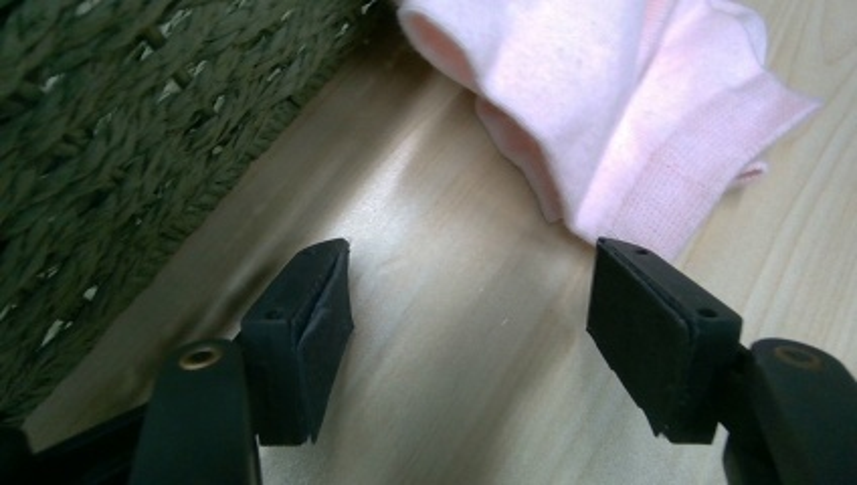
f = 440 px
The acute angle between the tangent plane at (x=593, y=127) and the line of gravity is 41 degrees.
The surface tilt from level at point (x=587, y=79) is 23 degrees.
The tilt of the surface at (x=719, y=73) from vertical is 81 degrees.
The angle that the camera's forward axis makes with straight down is 17 degrees.
